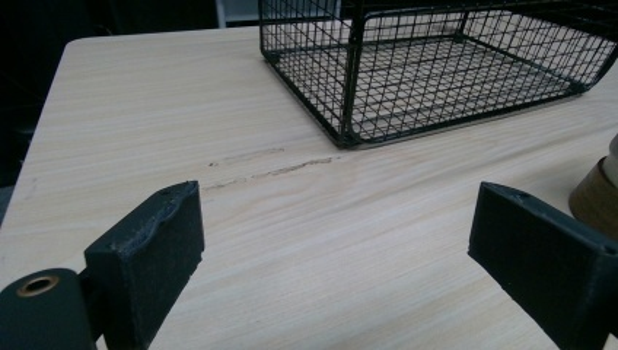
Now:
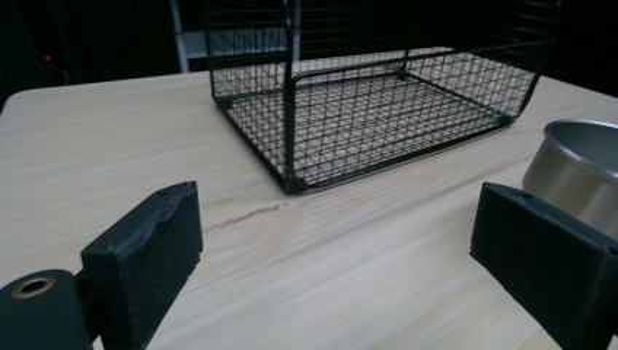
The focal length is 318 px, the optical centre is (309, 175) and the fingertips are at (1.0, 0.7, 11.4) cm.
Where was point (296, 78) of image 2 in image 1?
[366, 16]
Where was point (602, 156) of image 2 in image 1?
out of view
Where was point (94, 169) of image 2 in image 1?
[148, 113]
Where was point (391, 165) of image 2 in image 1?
[449, 126]
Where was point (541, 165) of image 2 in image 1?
out of view
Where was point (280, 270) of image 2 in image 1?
[334, 220]
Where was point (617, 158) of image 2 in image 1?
out of view
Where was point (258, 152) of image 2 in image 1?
[310, 105]
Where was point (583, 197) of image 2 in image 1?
out of view
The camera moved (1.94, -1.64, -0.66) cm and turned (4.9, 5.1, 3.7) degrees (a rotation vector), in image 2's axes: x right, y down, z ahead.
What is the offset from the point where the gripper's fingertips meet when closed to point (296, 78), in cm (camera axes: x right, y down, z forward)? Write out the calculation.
Match in image 1: (366, 16)
Lens distortion: small
With the camera's turn undone = (366, 16) rotated by (-4.9, -5.1, -3.7) degrees = (327, 48)
Parallax in x = 327 - 296 = 31 px
Pixels from centre = 327 - 309 = 18 px
Depth = (focal length * move right - pixels from centre * move ahead) / parallax = (318 * 1.94 - 18 * (-0.66)) / 31 = (616.92 - (-11.88)) / 31 = 628.8 / 31 = 20.3 cm
Right of the camera = (x - centre x) * depth / focal length = (296 - 309) * 20.3 / 318 = -0.8 cm
Down from the camera = (y - centre y) * depth / focal length = (78 - 175) * 20.3 / 318 = -6.2 cm
Offset = (right, down, depth) - fingertips = (-0.8, -6.2, 20.3) - (1.0, 0.7, 11.4) = (-1.8, -6.9, 8.9) cm
If I closed now, would that point be between the fingertips? no
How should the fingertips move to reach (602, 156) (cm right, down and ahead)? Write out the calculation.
Match in image 1: out of view, so can't triangulate
Depth by eye ≈ 21.1 cm
Right of the camera ≈ 19.7 cm
Down from the camera ≈ -1.2 cm
Offset = (right, down, depth) - fingertips = (19.7, -1.2, 21.1) - (1.0, 0.7, 11.4) = (18.7, -1.9, 9.7) cm
If I closed now, would that point be between the fingertips? no
